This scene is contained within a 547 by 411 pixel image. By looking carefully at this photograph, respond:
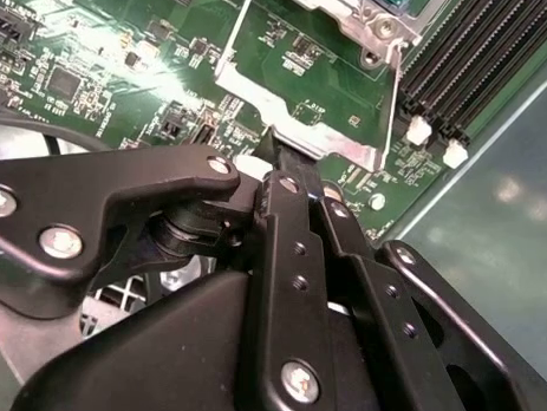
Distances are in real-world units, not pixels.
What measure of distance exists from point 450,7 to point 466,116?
4.6cm

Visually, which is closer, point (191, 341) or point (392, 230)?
point (191, 341)

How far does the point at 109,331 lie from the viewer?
0.07m

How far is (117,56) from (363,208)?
13.0 cm

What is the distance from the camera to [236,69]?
185mm

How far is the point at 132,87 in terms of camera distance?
0.610 ft

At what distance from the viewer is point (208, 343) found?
0.07 m

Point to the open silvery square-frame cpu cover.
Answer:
(314, 136)

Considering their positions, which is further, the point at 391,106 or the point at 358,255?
the point at 391,106

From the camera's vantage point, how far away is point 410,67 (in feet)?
0.62

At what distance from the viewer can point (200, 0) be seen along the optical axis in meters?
0.17

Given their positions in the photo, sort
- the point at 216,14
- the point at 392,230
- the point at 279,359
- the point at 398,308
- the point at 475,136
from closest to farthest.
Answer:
the point at 279,359, the point at 398,308, the point at 216,14, the point at 475,136, the point at 392,230

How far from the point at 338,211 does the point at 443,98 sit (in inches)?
3.77

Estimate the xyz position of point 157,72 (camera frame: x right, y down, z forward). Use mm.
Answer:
(-46, -53, 183)

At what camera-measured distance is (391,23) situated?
0.563 feet

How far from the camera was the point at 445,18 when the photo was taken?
17.9 centimetres

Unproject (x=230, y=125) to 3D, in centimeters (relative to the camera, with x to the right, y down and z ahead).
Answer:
(-1.8, -3.4, 19.8)

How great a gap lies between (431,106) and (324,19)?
59 millimetres
